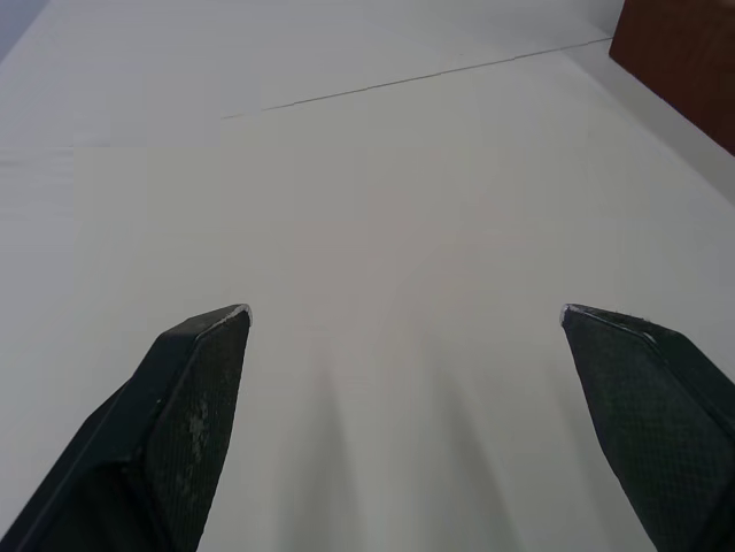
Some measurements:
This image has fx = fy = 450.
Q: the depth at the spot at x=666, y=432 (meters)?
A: Around 0.065 m.
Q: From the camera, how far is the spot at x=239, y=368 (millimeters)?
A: About 94 mm.
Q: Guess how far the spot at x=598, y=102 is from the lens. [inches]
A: Looks like 9.9 in.
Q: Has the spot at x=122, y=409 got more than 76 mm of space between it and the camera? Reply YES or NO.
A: NO
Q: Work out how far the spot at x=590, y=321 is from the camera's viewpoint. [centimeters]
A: The depth is 8.8 cm.
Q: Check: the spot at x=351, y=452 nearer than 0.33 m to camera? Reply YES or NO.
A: YES
